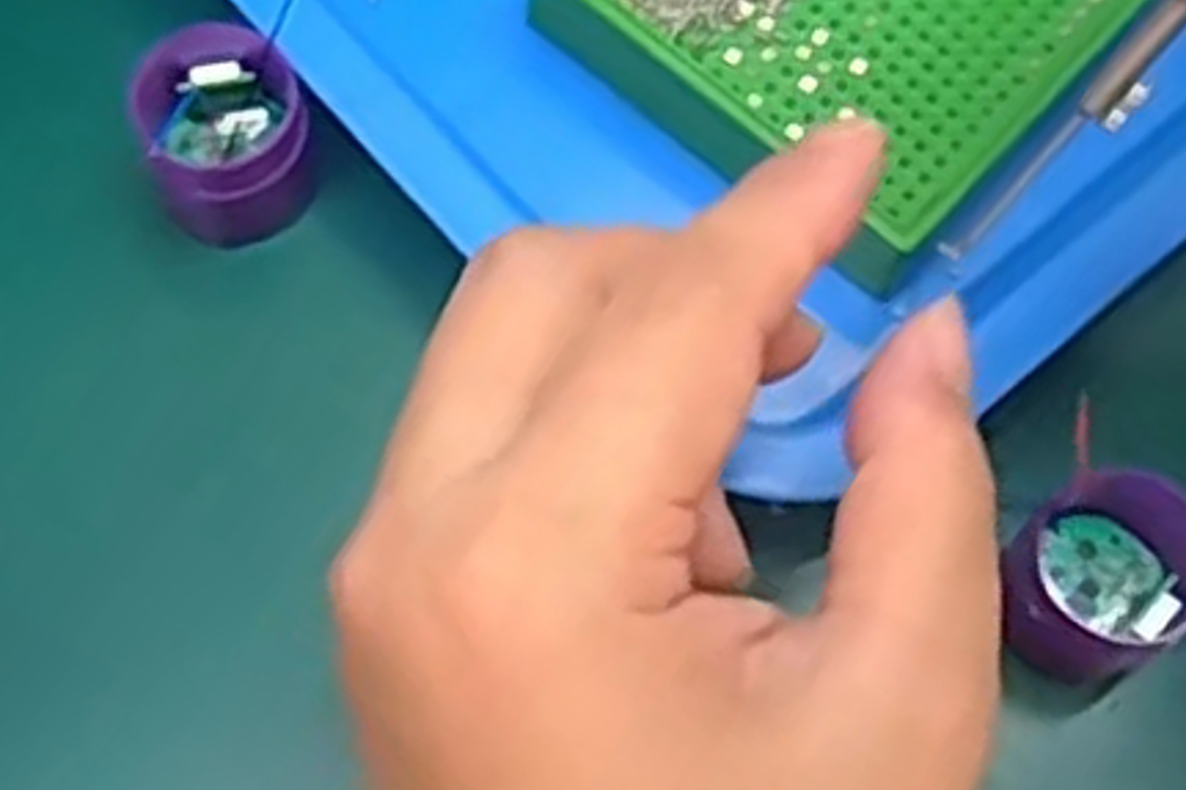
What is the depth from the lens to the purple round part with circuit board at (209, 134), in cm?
32.1
